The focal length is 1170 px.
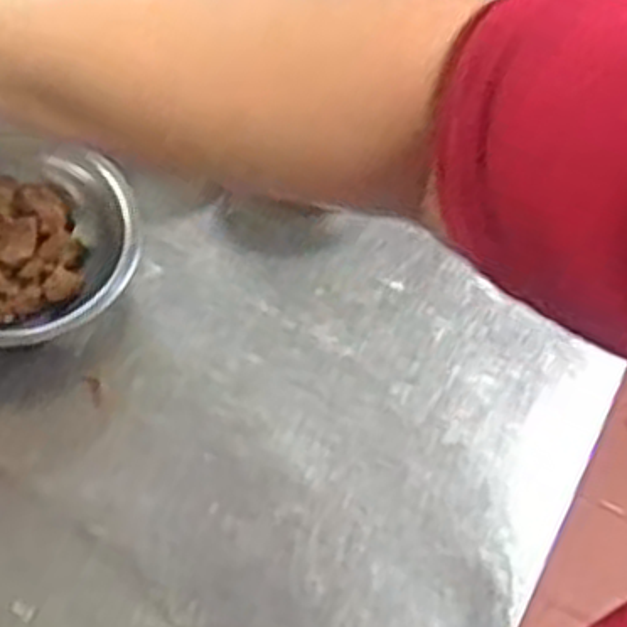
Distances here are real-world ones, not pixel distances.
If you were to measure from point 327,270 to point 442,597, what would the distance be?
0.174m

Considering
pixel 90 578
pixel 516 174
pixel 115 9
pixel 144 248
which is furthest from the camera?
pixel 144 248

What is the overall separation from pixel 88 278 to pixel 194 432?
0.095 m

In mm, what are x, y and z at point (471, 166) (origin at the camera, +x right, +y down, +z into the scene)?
(47, -44, 354)

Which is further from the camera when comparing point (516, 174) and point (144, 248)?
point (144, 248)

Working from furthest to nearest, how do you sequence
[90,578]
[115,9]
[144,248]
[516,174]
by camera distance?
[144,248] → [90,578] → [115,9] → [516,174]

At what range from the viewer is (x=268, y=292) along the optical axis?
0.622 m

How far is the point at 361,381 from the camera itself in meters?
0.607

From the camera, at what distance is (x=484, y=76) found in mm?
357

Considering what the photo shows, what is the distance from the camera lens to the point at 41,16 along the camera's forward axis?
0.382 m

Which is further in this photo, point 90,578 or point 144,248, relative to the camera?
point 144,248

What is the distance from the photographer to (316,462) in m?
0.583

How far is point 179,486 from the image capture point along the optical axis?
1.839 ft

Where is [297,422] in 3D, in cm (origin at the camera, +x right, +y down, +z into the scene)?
(-0.9, 5.2, 59.1)

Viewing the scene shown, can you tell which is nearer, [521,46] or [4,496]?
[521,46]

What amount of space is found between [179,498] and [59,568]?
63mm

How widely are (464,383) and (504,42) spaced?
28.3cm

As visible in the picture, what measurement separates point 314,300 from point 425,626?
0.551 feet

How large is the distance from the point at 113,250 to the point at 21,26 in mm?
229

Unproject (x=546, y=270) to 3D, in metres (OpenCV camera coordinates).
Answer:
(0.067, -0.013, 0.348)

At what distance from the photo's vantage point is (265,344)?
607 millimetres

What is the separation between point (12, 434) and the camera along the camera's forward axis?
1.844ft

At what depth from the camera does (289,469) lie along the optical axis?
1.895 feet
